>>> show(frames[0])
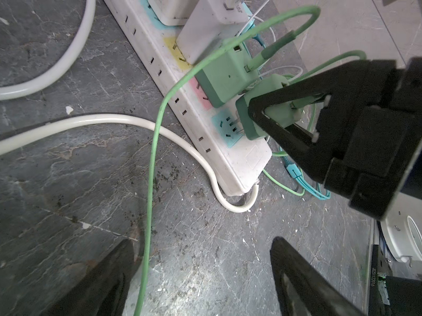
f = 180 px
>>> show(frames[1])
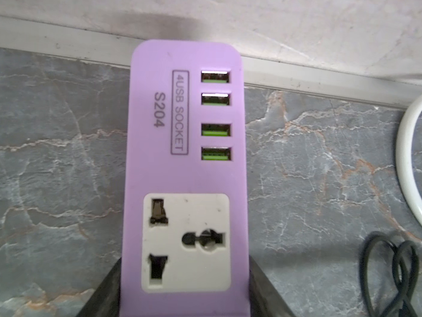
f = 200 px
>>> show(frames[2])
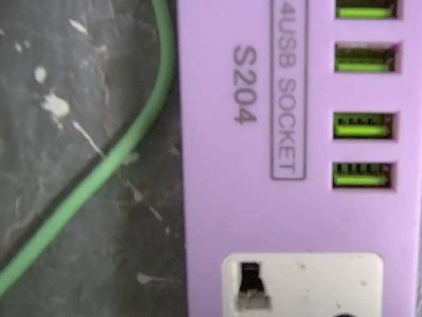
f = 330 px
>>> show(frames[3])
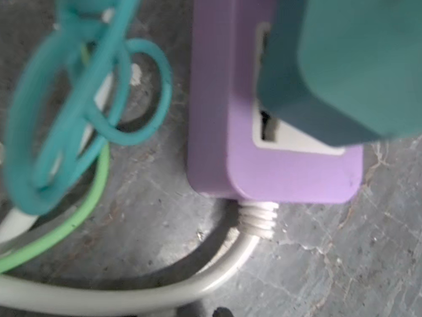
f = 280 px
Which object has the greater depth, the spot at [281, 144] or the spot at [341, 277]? the spot at [341, 277]
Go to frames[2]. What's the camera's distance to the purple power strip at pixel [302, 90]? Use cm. 6.4 centimeters
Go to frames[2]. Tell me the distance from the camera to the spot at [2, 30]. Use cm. 9.4 centimeters
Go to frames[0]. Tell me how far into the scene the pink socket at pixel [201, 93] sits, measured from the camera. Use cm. 17.2 centimeters
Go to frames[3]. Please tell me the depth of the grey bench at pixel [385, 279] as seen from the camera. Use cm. 14.4 centimeters
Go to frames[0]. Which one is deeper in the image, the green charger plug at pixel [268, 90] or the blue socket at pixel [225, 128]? the blue socket
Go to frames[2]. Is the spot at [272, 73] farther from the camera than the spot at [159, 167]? no
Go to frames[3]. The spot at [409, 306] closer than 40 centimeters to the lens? yes
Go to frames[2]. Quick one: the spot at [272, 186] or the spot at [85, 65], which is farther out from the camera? the spot at [85, 65]
